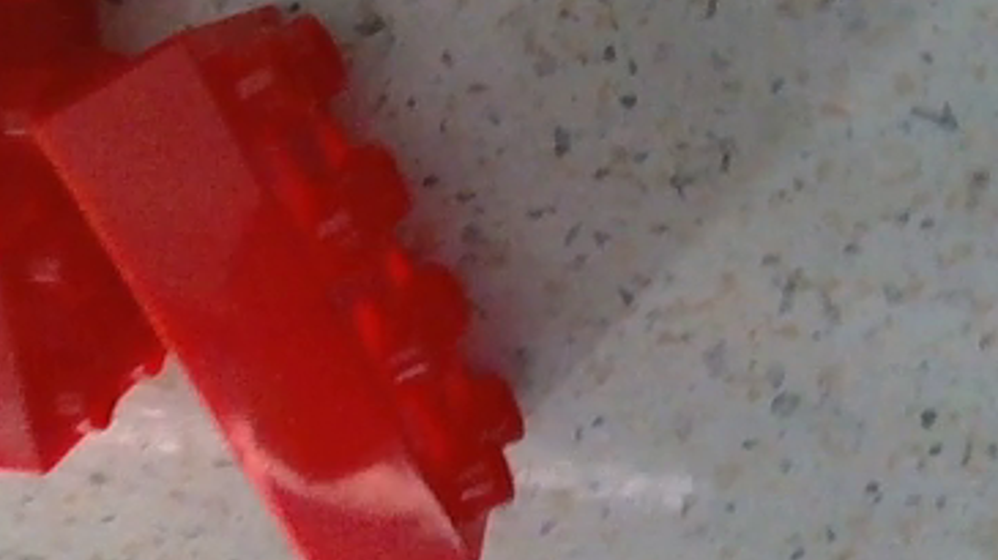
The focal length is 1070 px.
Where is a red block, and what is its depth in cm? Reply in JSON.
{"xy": [244, 217], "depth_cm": 10.6}
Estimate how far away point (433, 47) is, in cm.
12.5
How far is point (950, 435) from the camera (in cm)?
13.6
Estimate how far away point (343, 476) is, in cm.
11.7
